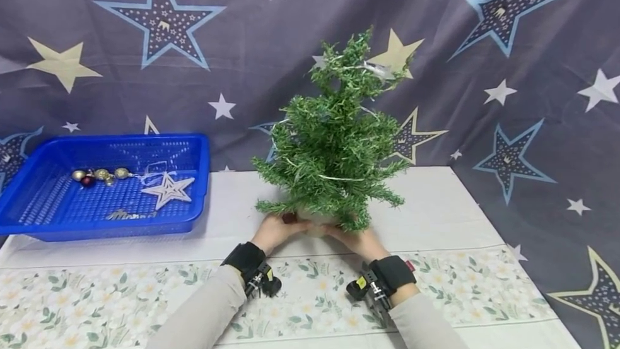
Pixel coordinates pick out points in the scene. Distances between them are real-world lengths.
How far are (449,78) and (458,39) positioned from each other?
104 mm

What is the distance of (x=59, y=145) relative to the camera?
63.9cm

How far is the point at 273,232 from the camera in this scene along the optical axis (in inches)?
21.65

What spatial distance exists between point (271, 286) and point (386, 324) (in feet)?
0.679

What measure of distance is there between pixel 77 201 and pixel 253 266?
0.446 metres

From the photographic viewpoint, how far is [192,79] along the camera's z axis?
1.951 ft

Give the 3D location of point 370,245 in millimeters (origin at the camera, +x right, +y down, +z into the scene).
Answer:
(103, 135, 533)

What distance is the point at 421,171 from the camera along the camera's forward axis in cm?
83.0

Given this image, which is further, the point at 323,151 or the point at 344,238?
the point at 344,238

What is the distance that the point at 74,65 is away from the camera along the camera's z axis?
1.726ft

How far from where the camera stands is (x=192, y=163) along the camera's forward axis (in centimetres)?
72.6

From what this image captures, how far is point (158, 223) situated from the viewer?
0.618 metres

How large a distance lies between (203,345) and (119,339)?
16.9 cm

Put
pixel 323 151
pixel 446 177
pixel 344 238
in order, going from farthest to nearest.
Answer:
pixel 446 177, pixel 344 238, pixel 323 151

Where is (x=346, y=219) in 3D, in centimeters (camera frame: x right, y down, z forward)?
(6.2, 8.4, 52.2)

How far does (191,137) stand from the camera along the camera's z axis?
0.685 m

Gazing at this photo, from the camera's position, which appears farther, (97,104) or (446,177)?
(446,177)

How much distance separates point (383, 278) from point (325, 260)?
0.457ft

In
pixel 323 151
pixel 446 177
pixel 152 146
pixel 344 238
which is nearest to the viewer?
pixel 323 151

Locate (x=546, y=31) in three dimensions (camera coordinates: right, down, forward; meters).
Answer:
(0.420, -0.282, 0.577)

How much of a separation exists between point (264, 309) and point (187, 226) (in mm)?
240

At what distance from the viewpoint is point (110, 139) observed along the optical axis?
67.2 centimetres

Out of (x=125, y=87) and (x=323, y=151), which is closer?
(x=323, y=151)
